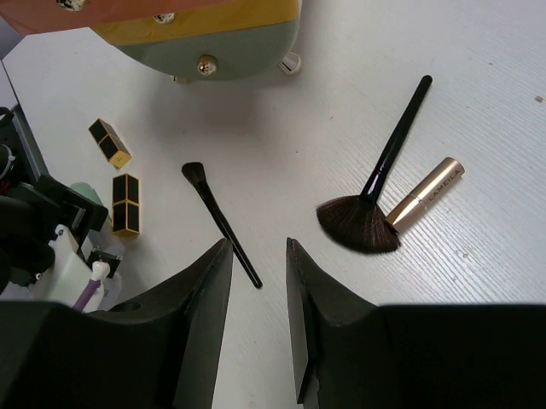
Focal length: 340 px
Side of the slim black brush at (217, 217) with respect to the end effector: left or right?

Left

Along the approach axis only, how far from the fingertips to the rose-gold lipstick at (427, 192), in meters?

0.114 meters

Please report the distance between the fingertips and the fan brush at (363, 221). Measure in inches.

7.2 inches

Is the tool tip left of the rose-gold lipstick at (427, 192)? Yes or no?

Yes

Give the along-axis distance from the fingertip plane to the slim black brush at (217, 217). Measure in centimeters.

14.4 centimeters

